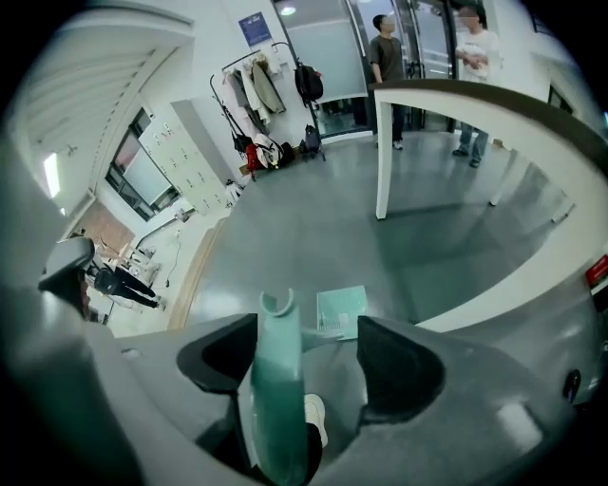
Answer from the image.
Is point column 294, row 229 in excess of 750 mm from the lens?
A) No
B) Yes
B
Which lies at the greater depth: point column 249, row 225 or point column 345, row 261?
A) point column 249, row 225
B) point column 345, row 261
A
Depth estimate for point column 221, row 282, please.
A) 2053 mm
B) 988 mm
B
